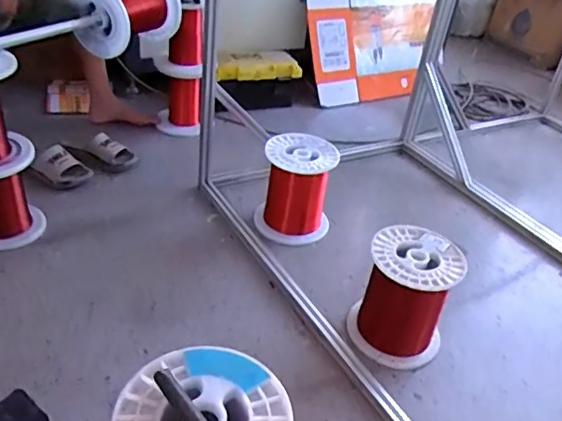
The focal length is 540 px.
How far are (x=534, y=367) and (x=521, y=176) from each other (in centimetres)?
89.1

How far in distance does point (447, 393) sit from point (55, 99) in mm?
1577

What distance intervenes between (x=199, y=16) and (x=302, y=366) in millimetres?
1089

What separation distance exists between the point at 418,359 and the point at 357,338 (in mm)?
135

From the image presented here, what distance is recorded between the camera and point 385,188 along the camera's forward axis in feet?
5.874

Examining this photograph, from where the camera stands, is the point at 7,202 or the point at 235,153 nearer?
the point at 7,202

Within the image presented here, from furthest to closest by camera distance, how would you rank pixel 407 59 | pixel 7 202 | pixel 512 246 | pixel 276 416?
pixel 407 59
pixel 512 246
pixel 7 202
pixel 276 416

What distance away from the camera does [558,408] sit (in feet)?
3.710

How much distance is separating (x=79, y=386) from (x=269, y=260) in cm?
56.2

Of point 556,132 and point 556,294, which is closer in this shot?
point 556,294

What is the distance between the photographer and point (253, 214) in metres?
1.536

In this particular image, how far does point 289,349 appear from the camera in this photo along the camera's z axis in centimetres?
116.5

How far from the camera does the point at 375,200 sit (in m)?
1.748

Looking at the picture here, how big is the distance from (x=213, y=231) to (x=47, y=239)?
419 mm

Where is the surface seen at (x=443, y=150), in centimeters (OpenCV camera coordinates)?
(56.2, -20.6, 187.0)

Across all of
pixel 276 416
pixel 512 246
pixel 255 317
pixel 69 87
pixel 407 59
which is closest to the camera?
pixel 276 416

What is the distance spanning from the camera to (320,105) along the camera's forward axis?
2.105 m

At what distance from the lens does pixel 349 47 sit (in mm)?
2182

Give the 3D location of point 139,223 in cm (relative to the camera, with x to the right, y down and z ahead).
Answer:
(-37.7, 3.6, 144.7)

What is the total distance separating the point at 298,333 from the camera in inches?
47.49

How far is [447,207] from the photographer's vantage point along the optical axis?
1.709 m

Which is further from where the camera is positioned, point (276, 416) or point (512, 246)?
point (512, 246)

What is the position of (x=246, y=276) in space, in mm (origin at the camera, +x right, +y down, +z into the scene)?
(-85, 165, 1352)
